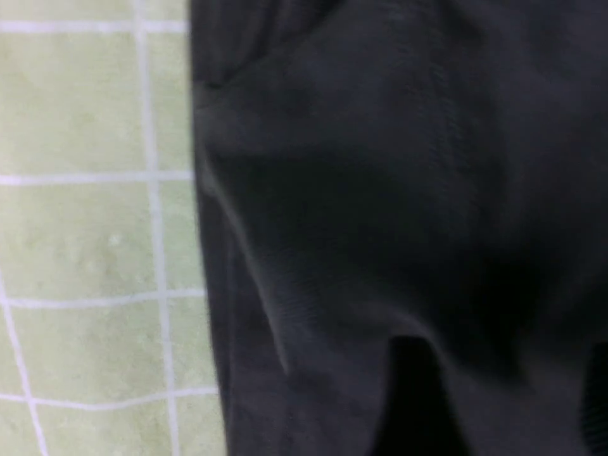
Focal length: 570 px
<question>How far does the camera sit from the point at (367,252) (meters)? Return JSON.</question>
<answer>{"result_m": 0.174}</answer>
<question>Straight-line distance, the point at (252,342) to the point at (106,95) (meters)? Return JSON.</question>
<answer>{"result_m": 0.087}</answer>
<question>Pick the nearer of the point at (252,342) and the point at (150,160). Return JSON.</question>
<answer>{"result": "point at (150,160)"}</answer>
<question>Camera-wise, the point at (106,95) or the point at (393,291), which is closer? Return JSON.</question>
<answer>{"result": "point at (106,95)"}</answer>
<question>i need the depth for the point at (185,180)
Answer in meters. Return JSON.</question>
<answer>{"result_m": 0.162}</answer>
